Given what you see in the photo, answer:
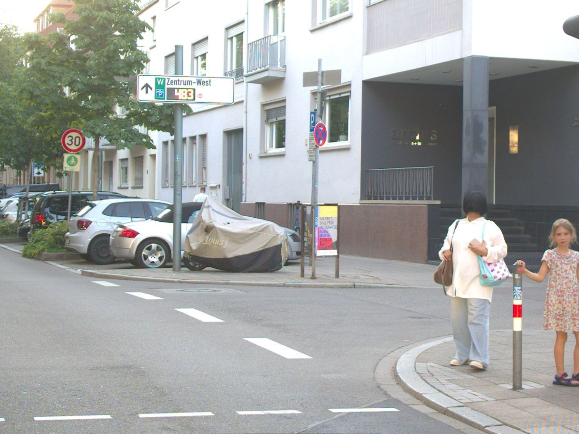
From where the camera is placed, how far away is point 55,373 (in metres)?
10.2

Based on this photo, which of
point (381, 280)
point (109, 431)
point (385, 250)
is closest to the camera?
point (109, 431)

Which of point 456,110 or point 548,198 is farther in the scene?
point 456,110

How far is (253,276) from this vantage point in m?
21.9

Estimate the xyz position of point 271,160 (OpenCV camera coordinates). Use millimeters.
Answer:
(-509, -1595, 35399)

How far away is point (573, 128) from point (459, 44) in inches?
116

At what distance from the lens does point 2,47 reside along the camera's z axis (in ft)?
201

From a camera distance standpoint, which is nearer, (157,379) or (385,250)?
(157,379)

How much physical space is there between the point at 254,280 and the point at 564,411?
12.5 meters

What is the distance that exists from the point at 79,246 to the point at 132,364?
17.0 meters

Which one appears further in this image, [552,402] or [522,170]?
[522,170]

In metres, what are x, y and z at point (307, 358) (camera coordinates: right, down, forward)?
(0.16, 1.29, 11.40)

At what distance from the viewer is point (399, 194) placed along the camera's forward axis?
93.5 feet

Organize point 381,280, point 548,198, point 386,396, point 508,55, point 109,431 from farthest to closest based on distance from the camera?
1. point 548,198
2. point 508,55
3. point 381,280
4. point 386,396
5. point 109,431

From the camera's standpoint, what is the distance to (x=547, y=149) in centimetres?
2570

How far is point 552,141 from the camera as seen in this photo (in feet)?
84.0

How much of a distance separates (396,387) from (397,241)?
1667cm

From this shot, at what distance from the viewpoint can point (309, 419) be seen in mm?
8493

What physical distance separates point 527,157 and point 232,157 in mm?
14919

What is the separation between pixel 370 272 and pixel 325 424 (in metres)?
15.0

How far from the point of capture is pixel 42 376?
10.0 m

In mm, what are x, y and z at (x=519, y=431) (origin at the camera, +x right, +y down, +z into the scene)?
(1527, 1418, 8260)

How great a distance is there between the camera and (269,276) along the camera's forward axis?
71.7 ft
